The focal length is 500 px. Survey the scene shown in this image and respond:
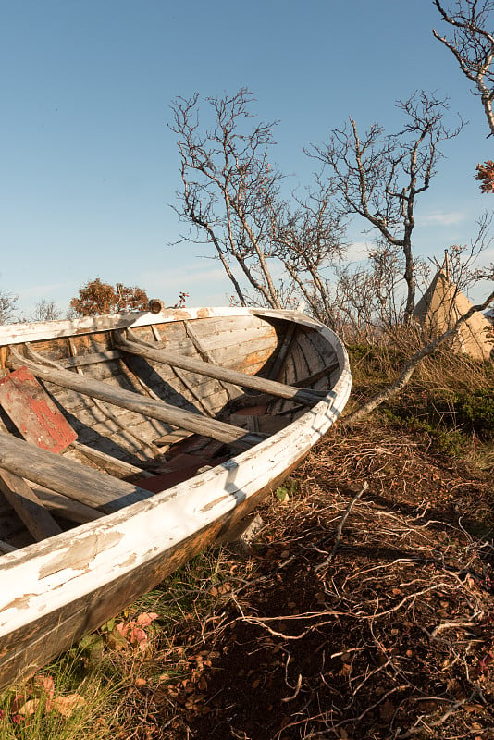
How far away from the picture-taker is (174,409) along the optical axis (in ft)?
10.8

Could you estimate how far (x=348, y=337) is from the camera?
1038 centimetres

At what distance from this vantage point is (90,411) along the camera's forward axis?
4.31 metres

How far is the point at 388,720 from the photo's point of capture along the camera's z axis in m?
2.03

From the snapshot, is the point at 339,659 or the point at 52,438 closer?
the point at 339,659

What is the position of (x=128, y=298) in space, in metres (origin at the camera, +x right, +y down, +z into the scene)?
(-3.02, -1.82, 12.60)

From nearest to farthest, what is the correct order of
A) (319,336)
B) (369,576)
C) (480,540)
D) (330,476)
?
(369,576)
(480,540)
(330,476)
(319,336)

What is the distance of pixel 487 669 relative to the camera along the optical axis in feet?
7.33

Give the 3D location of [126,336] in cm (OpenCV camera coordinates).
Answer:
(-120, -33, 492)

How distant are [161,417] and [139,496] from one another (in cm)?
114

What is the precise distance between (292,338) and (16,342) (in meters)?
3.72

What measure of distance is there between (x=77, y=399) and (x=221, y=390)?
173 cm

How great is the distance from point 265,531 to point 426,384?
139 inches

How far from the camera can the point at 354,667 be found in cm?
229

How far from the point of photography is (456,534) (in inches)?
147

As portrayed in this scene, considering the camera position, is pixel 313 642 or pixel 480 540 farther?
pixel 480 540

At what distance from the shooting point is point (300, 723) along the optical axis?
2.12 m

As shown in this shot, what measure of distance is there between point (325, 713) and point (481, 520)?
2481 millimetres

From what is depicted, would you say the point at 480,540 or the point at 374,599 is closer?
the point at 374,599

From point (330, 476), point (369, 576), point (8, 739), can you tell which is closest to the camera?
point (8, 739)

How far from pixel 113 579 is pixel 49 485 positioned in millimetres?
739

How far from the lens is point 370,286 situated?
10992 millimetres

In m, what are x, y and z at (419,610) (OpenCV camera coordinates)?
(0.90, 1.26, 2.58)
